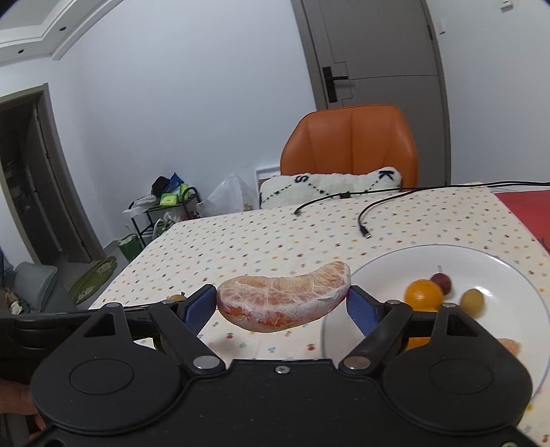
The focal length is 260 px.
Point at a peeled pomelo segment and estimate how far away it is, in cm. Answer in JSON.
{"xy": [254, 303], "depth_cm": 11.6}
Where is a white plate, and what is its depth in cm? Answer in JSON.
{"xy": [472, 264], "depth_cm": 20.7}
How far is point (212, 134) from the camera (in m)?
1.679
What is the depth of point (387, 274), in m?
0.238
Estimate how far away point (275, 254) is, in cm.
36.9
